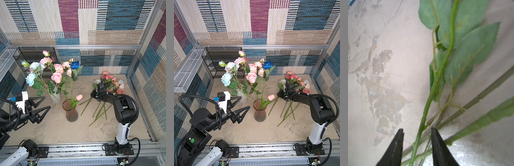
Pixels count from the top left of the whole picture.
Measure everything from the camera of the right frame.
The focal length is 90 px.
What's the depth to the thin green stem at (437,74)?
0.100 meters.
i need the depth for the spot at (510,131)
0.094 meters.
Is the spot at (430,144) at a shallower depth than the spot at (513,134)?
No.
